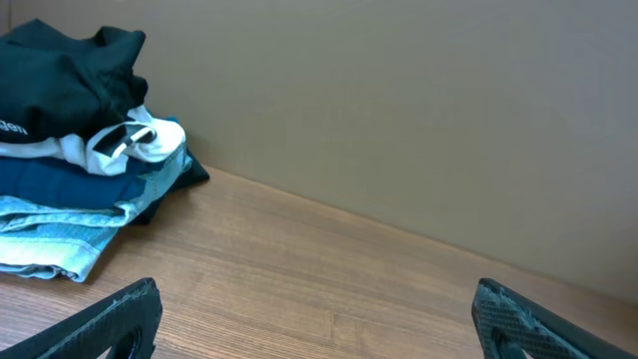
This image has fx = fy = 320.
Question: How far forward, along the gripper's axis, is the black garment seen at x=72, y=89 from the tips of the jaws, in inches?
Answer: About 9.3in

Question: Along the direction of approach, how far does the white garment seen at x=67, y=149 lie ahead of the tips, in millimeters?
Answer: About 234mm

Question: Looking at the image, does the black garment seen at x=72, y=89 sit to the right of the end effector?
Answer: No

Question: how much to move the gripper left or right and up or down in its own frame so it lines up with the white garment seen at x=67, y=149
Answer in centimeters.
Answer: Left: 25.6cm, down: 4.2cm

